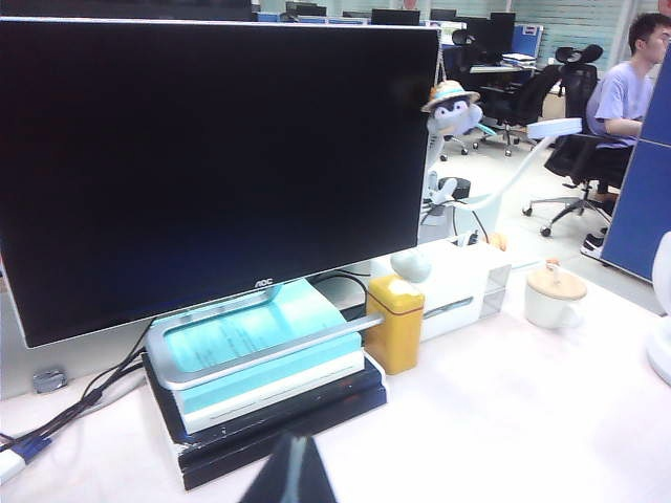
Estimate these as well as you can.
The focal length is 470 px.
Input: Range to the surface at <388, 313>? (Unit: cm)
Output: 71.8
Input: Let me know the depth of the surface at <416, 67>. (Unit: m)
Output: 0.615
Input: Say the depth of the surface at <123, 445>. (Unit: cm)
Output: 61.7
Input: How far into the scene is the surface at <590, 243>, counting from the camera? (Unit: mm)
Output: 3025
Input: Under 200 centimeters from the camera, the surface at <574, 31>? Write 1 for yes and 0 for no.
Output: 0
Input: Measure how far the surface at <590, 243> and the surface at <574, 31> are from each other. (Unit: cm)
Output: 321.0
